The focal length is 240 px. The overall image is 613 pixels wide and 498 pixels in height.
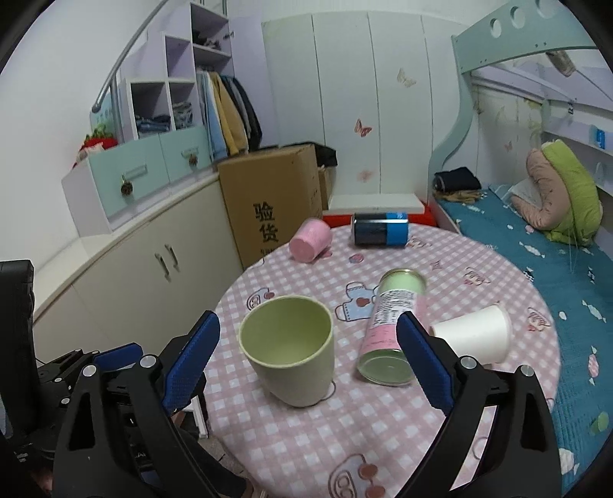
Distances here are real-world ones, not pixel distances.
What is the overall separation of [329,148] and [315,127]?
0.803 feet

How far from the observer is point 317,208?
50.76 inches

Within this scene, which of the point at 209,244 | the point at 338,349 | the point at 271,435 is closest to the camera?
the point at 271,435

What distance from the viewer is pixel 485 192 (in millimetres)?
1420

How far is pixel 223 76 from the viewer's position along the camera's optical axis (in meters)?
1.153

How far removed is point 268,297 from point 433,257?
0.315 metres

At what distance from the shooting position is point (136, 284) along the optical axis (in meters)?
0.656

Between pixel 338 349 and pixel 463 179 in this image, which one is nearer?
pixel 338 349

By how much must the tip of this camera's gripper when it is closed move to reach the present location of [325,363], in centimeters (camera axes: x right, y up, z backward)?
(1.4, -5.3, -4.1)

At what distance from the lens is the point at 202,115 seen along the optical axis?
3.573 feet

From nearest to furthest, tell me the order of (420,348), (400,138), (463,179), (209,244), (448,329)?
(420,348), (448,329), (209,244), (463,179), (400,138)

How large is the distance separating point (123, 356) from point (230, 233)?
116.7cm

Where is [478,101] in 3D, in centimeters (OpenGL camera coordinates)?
(127.9, 110.2, -113.8)

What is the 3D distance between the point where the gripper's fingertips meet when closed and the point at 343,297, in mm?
240

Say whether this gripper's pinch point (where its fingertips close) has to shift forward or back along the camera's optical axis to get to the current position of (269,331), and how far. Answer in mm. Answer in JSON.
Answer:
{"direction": "forward", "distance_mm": 87}

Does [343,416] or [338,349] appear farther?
[338,349]

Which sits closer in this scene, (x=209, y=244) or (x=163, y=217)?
(x=163, y=217)

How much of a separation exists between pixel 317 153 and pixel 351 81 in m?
0.615

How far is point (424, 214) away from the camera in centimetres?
141.2

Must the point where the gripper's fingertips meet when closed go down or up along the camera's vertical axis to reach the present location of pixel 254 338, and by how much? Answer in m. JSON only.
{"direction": "down", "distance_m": 0.044}

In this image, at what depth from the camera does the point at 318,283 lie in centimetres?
39.8

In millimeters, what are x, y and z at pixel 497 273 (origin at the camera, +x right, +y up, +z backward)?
(357, -44, -332)

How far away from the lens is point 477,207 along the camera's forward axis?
123.2 centimetres

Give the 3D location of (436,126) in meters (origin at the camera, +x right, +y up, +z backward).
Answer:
(0.946, 0.893, -1.356)

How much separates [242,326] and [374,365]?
132 millimetres

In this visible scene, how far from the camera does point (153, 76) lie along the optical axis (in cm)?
74.0

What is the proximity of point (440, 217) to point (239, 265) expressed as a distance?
4.324 ft
